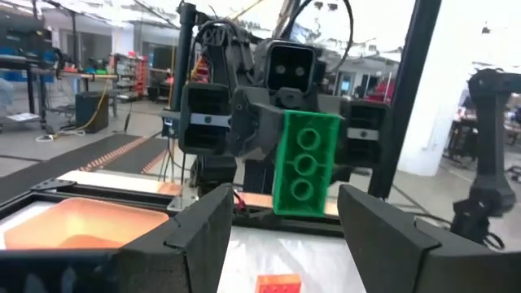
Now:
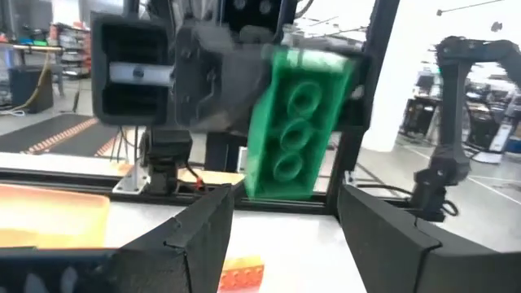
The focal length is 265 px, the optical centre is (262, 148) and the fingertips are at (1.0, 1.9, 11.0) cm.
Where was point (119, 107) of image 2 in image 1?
[194, 141]
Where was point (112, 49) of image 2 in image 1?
[193, 103]
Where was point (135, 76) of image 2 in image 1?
[206, 121]
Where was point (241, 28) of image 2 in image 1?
[279, 88]
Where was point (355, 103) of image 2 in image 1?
[373, 144]
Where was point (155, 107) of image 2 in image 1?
[217, 141]
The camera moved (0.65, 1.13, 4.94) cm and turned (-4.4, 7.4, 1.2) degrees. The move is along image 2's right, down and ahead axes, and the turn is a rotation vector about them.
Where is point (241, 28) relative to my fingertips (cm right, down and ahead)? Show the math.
In image 1: (279, 88)
Lens distortion: small
Without the rotation = (279, 88) rotated by (4.4, -7.4, -1.2) degrees = (243, 66)
Disparity in y = 66 - 28 = 38 px
Pixels from centre = 66 - 148 = -82 px
Depth = (focal length * move down - pixels from centre * move ahead) / disparity = (265 * 1.13 - (-82) * 4.94) / 38 = (299.45 - (-405.08)) / 38 = 704.53 / 38 = 18.5 cm
Right of the camera = (x - centre x) * depth / focal length = (241 - 262) * 18.5 / 265 = -1.5 cm
Down from the camera = (y - centre y) * depth / focal length = (28 - 148) * 18.5 / 265 = -8.4 cm
From the fingertips = (right, down, depth) - fingertips = (-1.5, -8.4, 18.5) - (1.0, 1.9, 11.0) = (-2.5, -10.3, 7.5) cm
Between the fingers? no
